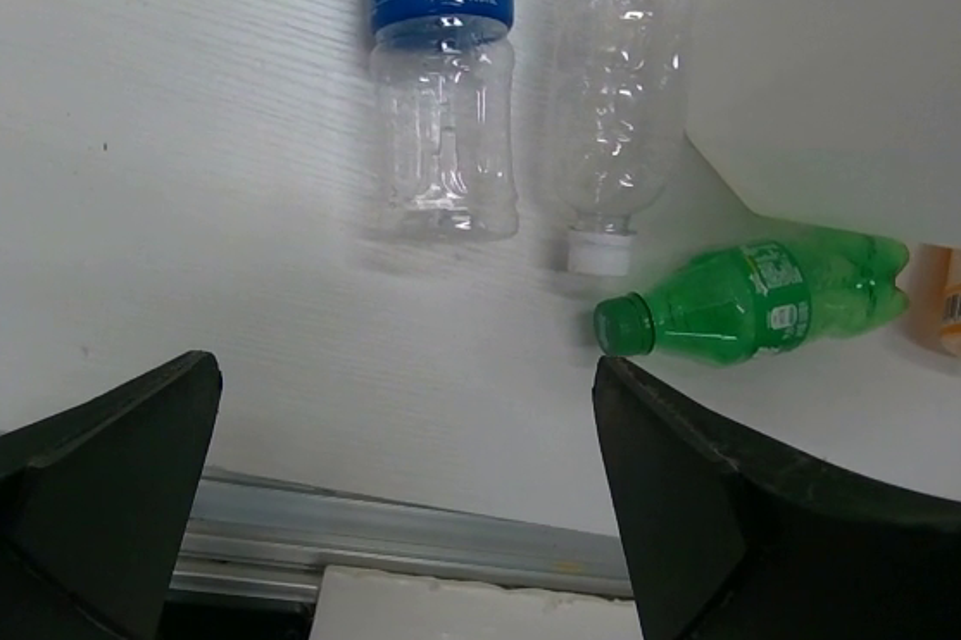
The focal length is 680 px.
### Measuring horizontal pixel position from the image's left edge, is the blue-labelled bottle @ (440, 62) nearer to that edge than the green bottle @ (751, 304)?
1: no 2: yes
2

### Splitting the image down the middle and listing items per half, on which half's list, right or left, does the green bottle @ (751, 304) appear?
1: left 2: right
2

